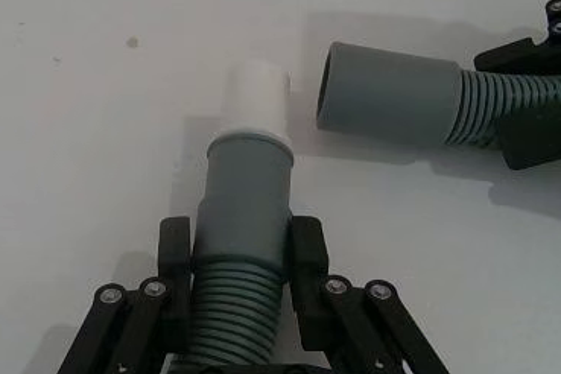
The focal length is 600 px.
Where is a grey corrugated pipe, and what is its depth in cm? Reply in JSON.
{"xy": [234, 320], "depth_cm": 14.0}
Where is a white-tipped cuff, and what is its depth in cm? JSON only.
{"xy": [247, 184], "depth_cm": 15.6}
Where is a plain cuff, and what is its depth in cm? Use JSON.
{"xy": [389, 93], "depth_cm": 16.6}
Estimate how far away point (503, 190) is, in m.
0.19
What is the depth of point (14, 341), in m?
0.16
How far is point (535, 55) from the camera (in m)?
0.17
